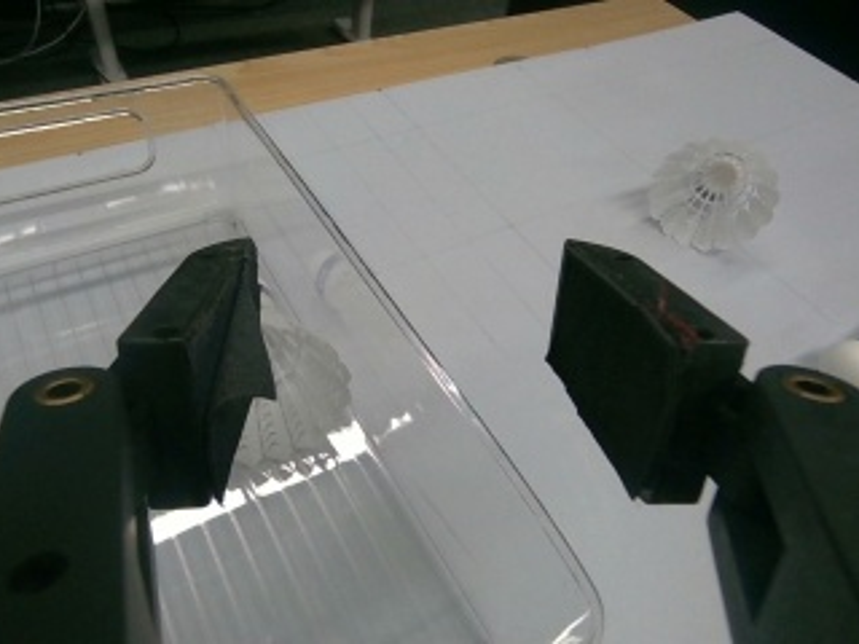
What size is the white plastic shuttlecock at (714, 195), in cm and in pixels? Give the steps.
Actual span ≈ 6.2 cm
Opposite edges: (714, 140), (714, 250)
Span in pixels = 250 − 140 = 110 px
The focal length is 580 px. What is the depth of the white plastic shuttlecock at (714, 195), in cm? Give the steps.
Depth = focal length × actual span / span in pixels = 580 × 6.2 / 110 = 32.7 cm
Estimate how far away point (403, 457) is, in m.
0.234
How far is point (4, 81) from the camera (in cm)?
149.6
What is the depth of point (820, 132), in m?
0.444
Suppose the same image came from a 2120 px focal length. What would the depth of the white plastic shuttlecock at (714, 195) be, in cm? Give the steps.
Depth = focal length × actual span / span in pixels = 2120 × 6.2 / 110 = 119.5 cm
